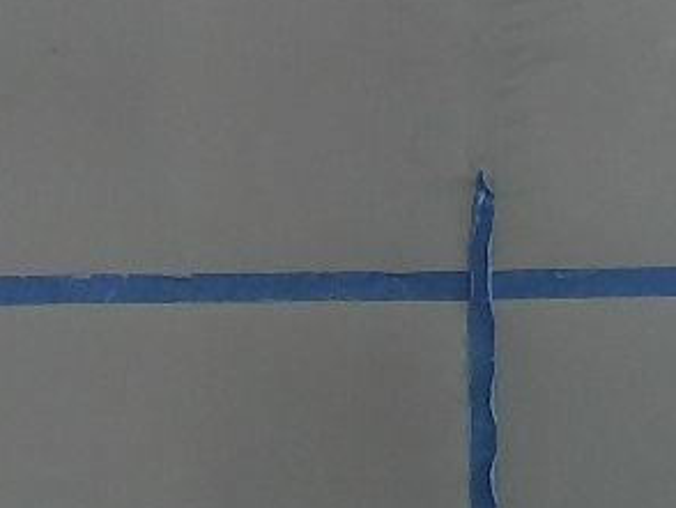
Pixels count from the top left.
> From the camera, how far is the surface at column 58, row 224? Measure in cm. Roughly is fine.
Roughly 37 centimetres.
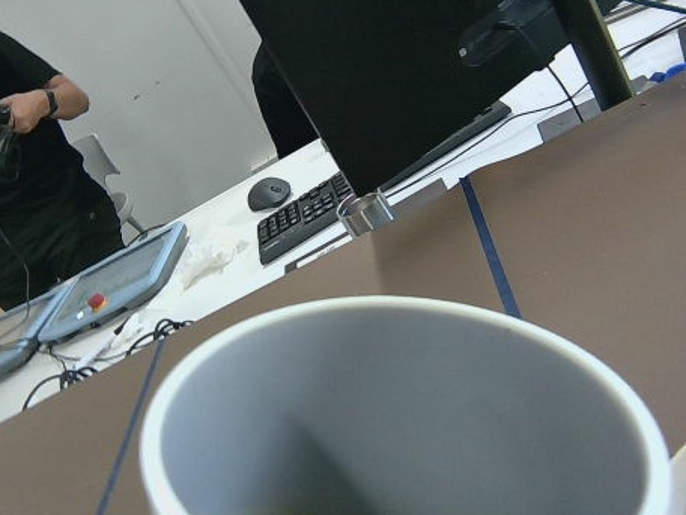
> From the camera, how far is the surface at column 444, row 310? Measure in cm. Roughly is fine.
Roughly 15 centimetres.
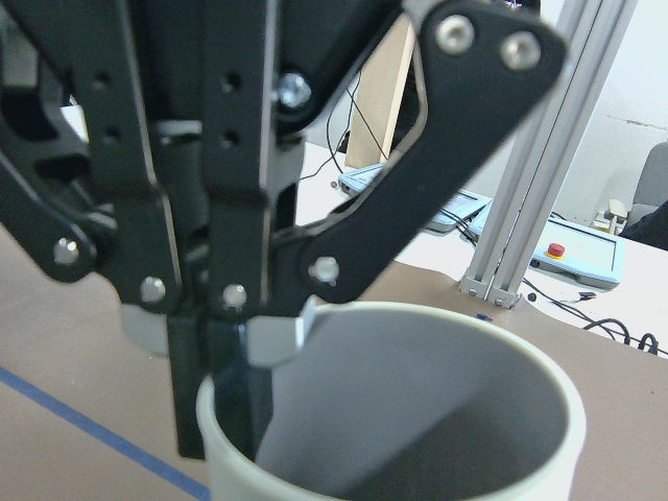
> From the camera, how far is the surface at column 299, row 151? Measure in cm. Roughly is fine.
Roughly 11 centimetres.
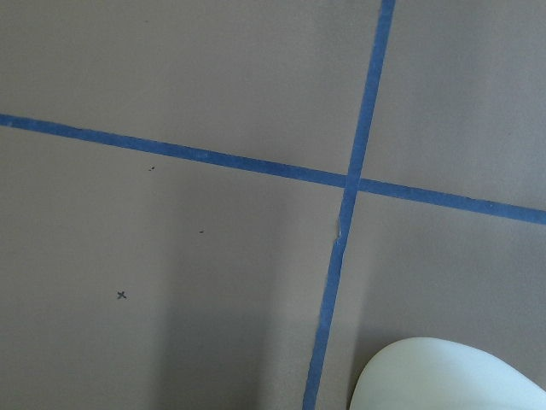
> From the camera, how far is the surface at column 333, row 196? Measure in cm. Roughly is fine.
Roughly 31 centimetres.
